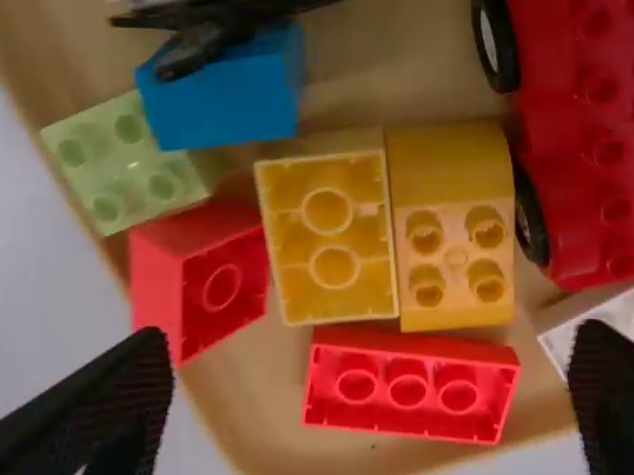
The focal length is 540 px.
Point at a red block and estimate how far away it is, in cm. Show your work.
Pixel: (412, 388)
Endpoints: (308, 370), (514, 393)
Size in pixels = √((514 - 308)² + (393 - 370)²) = 207 px
True size ≈ 6.5 cm
Distance = focal length × true size / size in pixels = 540 × 6.5 / 207 = 17.0 cm
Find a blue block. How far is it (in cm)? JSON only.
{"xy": [223, 98], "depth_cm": 11.9}
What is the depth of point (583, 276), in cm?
14.3
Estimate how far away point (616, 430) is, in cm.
8.1
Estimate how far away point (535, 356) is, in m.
0.18
